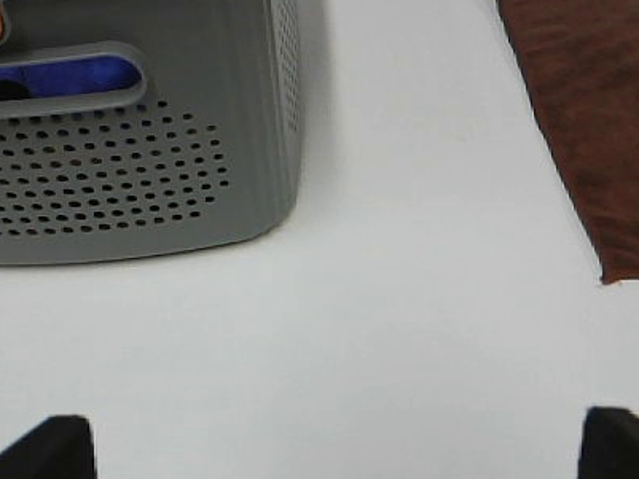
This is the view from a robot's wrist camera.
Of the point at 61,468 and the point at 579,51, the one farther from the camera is the point at 579,51.
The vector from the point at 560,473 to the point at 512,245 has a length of 5.7 inches.
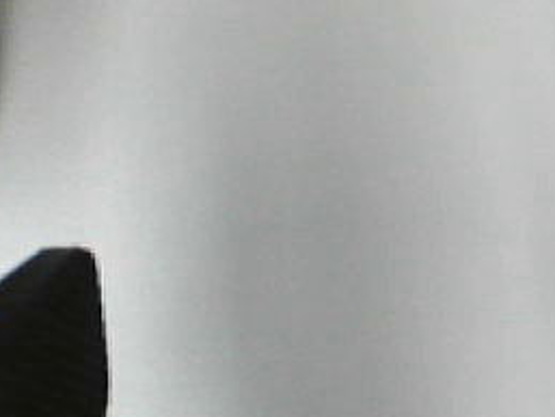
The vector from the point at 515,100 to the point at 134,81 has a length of 4.5 inches.
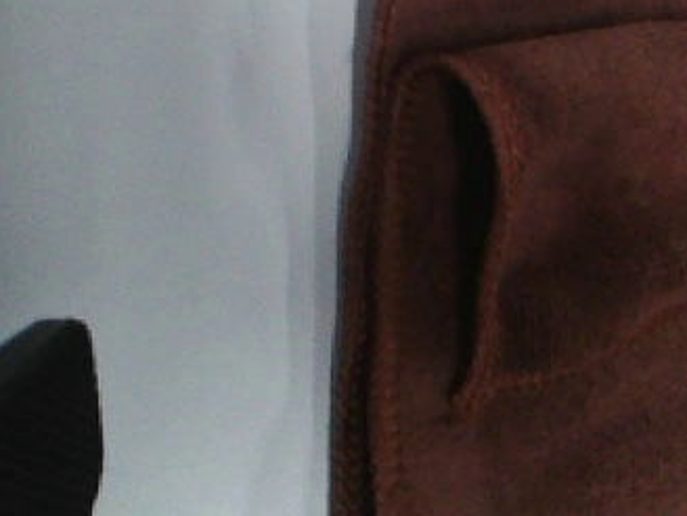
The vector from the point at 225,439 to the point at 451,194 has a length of 2.1 inches.
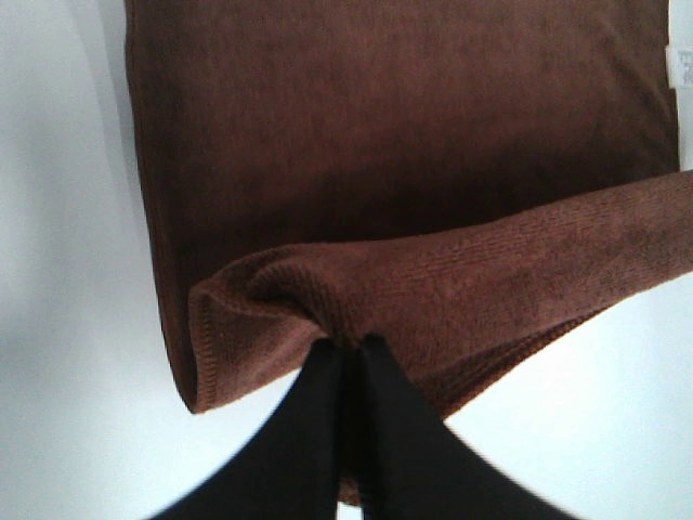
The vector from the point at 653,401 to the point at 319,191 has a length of 10.5 inches.
